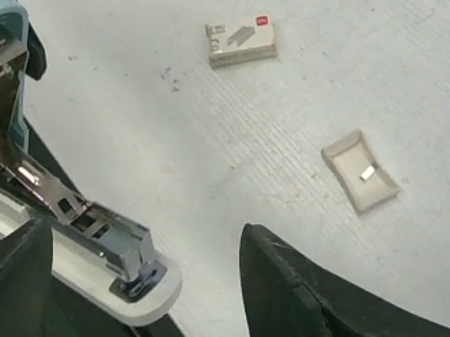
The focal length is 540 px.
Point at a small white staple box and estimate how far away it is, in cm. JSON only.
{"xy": [244, 41], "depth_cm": 41.3}
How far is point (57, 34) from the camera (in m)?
0.482
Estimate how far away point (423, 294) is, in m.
0.356
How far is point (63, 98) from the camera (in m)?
0.465
